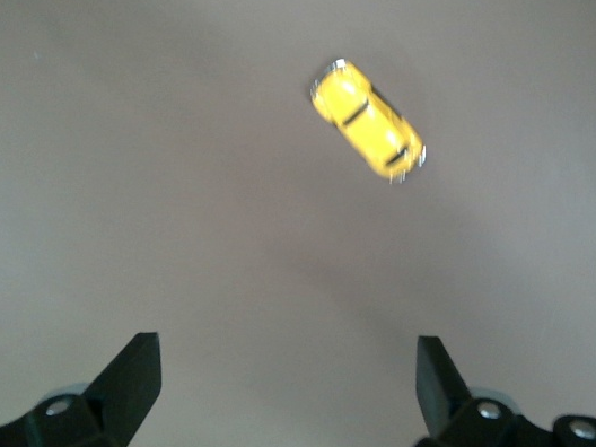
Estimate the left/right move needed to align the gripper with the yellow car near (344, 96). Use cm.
3 centimetres to the right
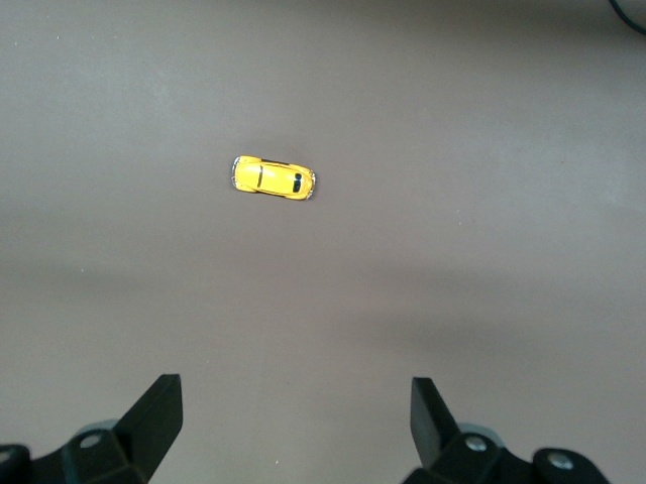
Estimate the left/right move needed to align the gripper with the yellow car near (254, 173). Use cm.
8 centimetres to the left
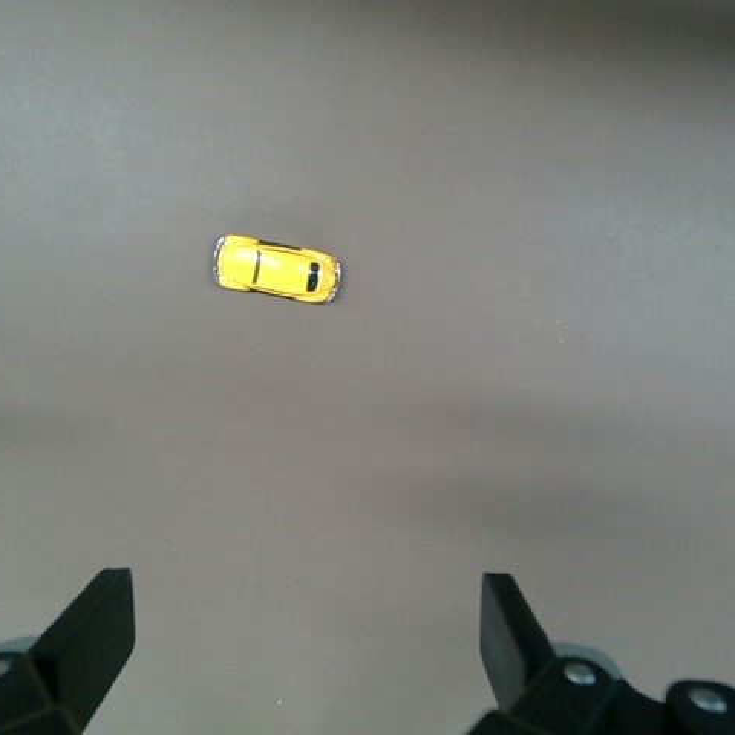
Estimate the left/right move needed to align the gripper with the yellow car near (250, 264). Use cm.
7 centimetres to the left
